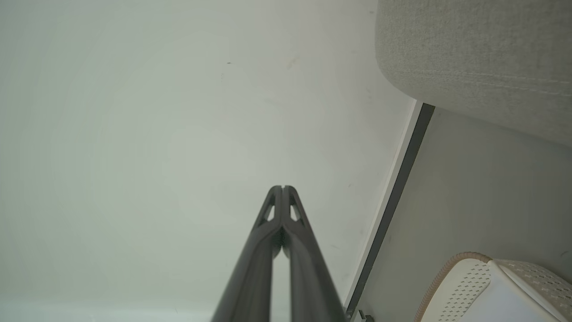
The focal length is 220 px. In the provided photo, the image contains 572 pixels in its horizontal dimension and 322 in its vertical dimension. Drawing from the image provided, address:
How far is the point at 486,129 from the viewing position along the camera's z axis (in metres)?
0.481

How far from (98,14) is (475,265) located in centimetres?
95.1

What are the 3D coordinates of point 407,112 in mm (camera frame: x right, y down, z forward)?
(364, -198, 642)

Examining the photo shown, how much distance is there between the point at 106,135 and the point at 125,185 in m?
0.163

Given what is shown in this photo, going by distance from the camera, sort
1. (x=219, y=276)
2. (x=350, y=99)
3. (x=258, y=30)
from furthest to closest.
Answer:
(x=219, y=276)
(x=350, y=99)
(x=258, y=30)

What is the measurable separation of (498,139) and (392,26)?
388 mm

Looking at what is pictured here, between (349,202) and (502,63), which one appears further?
(349,202)

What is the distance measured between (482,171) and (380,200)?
0.331 m

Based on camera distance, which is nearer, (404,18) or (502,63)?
(502,63)

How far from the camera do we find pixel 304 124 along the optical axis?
636 mm

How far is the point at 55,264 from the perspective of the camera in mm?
802

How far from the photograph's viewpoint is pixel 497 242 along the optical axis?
1.459 feet

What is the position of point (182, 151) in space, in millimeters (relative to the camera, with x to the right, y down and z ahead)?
(-302, -81, 645)

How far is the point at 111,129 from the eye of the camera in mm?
597

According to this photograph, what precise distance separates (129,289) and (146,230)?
1.141 feet

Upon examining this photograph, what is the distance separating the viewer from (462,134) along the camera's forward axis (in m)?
0.540

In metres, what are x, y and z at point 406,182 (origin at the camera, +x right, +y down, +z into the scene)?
(0.416, 0.012, 0.745)

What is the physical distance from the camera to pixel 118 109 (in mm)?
574

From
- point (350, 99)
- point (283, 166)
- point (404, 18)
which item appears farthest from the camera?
point (283, 166)

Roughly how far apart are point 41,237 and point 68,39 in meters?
0.694

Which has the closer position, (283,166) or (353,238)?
(283,166)

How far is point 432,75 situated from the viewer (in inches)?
9.25

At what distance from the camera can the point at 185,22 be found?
1.634 feet
